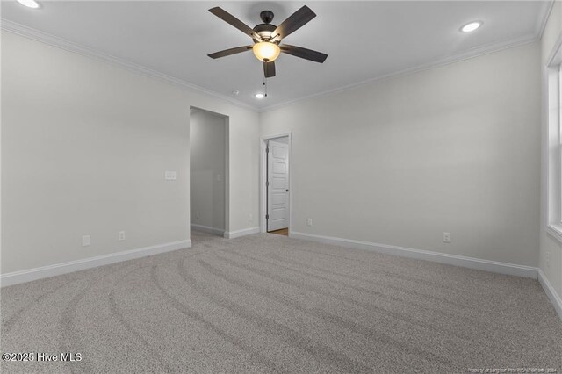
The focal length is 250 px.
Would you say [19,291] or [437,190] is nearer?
[19,291]

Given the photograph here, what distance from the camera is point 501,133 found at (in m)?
3.04

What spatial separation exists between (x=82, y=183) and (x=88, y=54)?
5.39 feet

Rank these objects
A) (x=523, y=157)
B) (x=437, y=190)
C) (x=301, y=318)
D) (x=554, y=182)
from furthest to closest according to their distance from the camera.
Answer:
(x=437, y=190) > (x=523, y=157) > (x=554, y=182) > (x=301, y=318)

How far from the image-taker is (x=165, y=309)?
2.18 metres

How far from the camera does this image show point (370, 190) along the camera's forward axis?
4160 mm

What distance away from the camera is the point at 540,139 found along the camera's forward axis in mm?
2828

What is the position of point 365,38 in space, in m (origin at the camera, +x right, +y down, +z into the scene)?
(0.99, -1.74, 2.94)

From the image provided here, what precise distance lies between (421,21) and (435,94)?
3.96 feet

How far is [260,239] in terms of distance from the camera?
5012 millimetres

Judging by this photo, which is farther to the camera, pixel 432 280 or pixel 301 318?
pixel 432 280

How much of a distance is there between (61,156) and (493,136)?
525cm

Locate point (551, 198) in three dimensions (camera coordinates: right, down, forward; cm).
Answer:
(263, 12, 246)

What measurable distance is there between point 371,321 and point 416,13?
9.53ft

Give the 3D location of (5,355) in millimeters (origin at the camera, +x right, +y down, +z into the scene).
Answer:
(-1736, 1060, 1592)

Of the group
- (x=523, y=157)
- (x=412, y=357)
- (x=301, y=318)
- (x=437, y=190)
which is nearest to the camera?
(x=412, y=357)

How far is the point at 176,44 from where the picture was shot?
3078 millimetres

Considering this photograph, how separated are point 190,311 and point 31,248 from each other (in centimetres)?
217

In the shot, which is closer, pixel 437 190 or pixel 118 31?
pixel 118 31

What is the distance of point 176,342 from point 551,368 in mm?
2325

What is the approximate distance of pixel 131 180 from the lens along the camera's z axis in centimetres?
366

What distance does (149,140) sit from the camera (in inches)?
152

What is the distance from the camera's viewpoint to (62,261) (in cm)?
305
